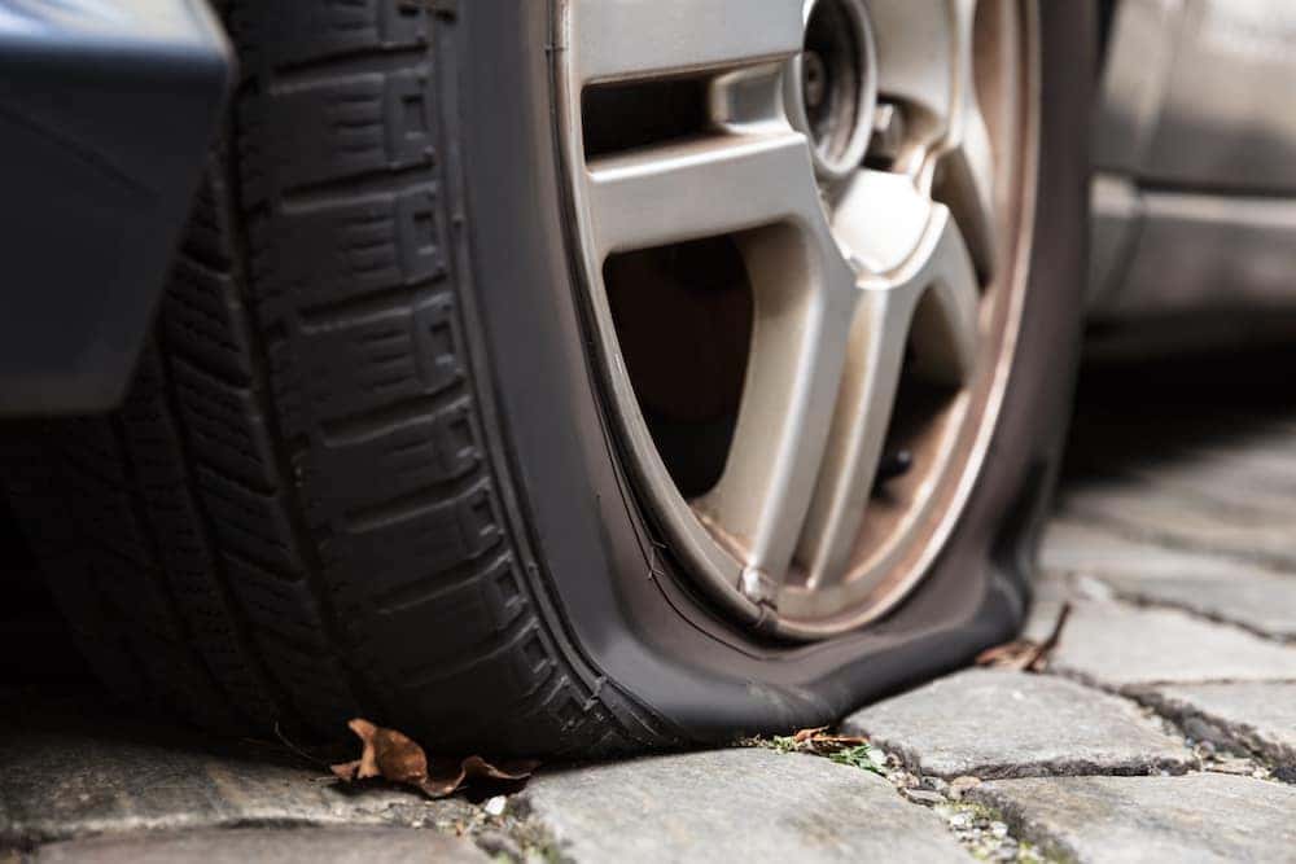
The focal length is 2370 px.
As far as I can tell, the gray stone surface at pixel (1016,729) is seventy-one centimetres from the camera.
The straight-line distance between the gray stone surface at pixel (1016,729) and the tread block at pixel (349,249) is twenty-six centimetres.
The range from the camera to the tread block at pixel (349,249) is fifty-seven centimetres.
The camera sees the wheel spoke at pixel (878,381) at a depth of seventy-five centimetres.
Between the spot at (913,404) and the spot at (258,420), the one closer to the camera is the spot at (258,420).
Along the camera's viewing axis, the dried brown leaf at pixel (416,764) is sixty-two centimetres out.
